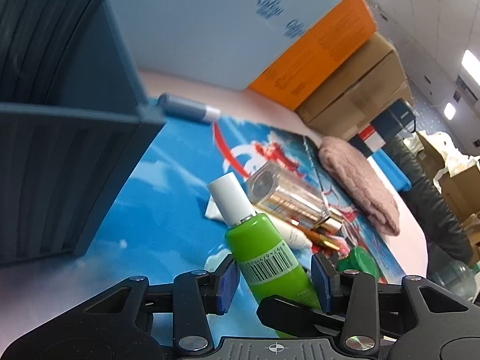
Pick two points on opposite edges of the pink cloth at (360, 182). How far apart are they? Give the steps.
Real span ≈ 24.6 cm
Edges: (323, 138), (399, 227)
Span in the image = sqrt((399 - 323)^2 + (227 - 138)^2) = 117 px
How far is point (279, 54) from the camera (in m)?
0.421
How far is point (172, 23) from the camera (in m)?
0.237
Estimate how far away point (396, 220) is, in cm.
56.3
